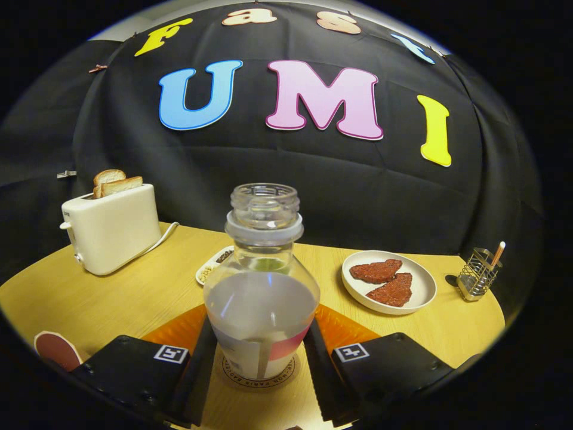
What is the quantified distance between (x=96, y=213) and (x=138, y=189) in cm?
11.9

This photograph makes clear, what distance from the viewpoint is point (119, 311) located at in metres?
0.17

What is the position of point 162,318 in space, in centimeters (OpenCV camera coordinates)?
(-16.7, 16.4, 19.2)

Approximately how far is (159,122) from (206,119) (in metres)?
0.19

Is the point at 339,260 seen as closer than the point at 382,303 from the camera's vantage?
No

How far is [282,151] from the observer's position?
518mm

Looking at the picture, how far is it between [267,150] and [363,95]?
1.202 feet

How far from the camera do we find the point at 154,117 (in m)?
0.48

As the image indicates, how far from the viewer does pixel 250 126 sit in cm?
49.8

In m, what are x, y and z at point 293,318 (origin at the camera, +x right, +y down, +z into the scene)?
(0.005, 0.057, 0.082)

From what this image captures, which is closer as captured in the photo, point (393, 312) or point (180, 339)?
point (180, 339)

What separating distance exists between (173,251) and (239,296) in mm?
373

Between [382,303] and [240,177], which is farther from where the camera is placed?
[240,177]

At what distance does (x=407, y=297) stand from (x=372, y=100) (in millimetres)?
589

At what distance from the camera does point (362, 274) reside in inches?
13.37

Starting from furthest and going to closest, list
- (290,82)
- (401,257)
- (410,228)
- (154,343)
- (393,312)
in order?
(410,228) → (290,82) → (401,257) → (393,312) → (154,343)

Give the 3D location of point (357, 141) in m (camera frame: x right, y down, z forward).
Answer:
(0.207, -0.239, 0.500)

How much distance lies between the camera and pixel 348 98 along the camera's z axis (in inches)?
18.04

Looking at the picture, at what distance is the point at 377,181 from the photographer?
53.0cm

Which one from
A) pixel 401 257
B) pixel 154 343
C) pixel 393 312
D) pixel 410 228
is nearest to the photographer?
pixel 154 343

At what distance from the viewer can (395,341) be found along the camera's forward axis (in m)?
0.07

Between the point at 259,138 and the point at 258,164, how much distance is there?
0.09 meters

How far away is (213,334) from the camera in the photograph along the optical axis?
0.304ft
